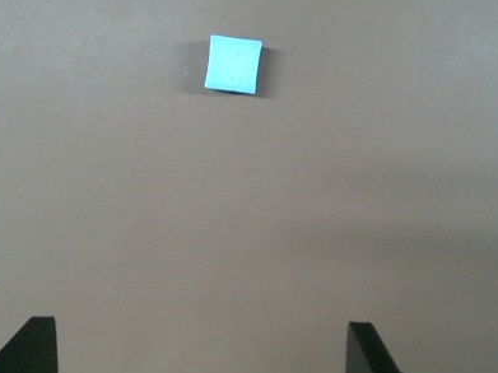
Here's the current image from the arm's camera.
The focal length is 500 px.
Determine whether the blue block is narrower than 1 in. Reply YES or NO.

NO

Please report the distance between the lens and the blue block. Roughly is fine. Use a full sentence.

The blue block appears at a camera distance of 23 in.

